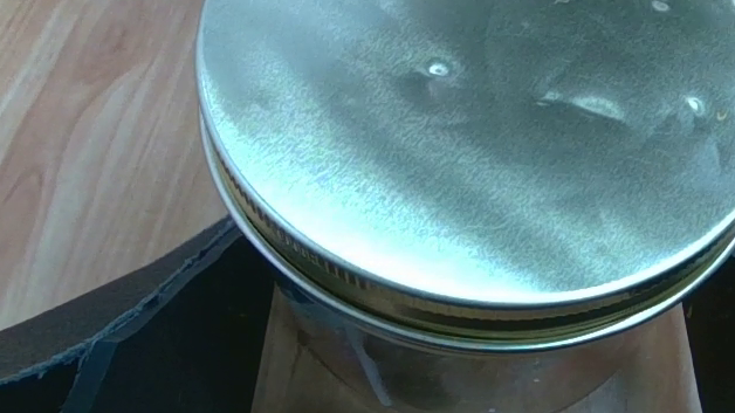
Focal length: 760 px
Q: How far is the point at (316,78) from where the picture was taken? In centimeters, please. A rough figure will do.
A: Estimated at 10 cm.
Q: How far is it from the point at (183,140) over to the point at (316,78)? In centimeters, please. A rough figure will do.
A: 8 cm
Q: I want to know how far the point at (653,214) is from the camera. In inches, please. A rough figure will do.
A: The point at (653,214) sits about 3 in away.
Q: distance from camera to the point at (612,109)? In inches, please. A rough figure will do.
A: It's roughly 4 in from the lens.
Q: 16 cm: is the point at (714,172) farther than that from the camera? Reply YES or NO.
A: NO
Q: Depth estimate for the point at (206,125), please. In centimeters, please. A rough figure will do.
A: That's 10 cm.
